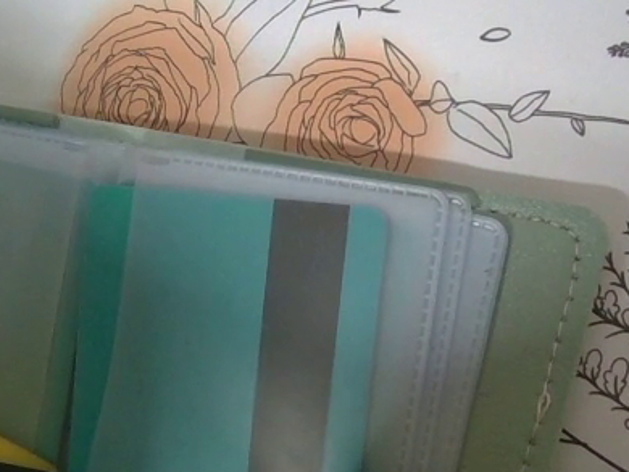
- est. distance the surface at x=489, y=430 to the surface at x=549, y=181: 1.5 in
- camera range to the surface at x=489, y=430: 3.5 in
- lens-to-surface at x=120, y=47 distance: 4.9 in
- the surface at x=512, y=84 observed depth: 3.8 in
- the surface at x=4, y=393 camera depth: 4.6 in
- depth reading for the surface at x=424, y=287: 3.6 in
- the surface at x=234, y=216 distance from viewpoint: 4.0 in
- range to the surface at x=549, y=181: 3.6 in
